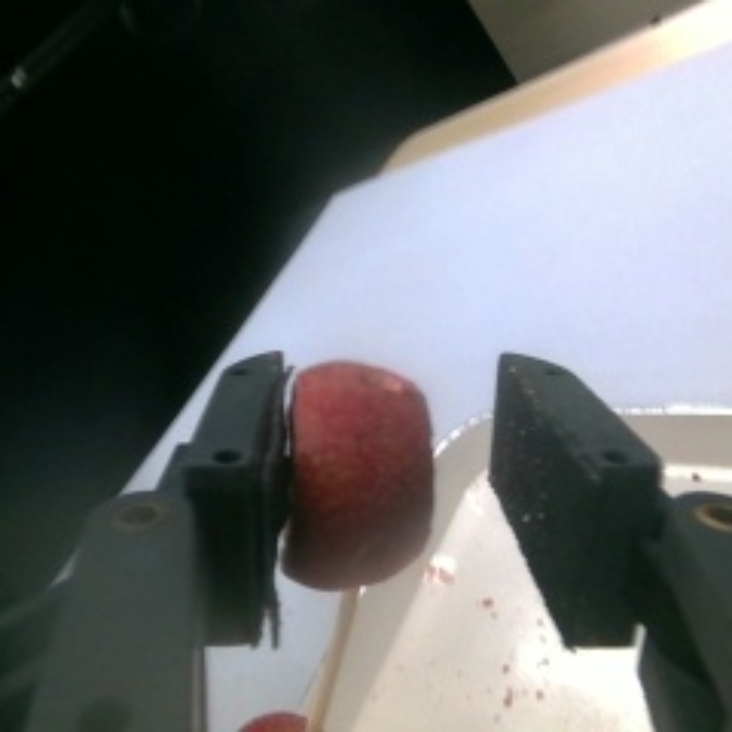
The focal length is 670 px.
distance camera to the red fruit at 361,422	92 mm
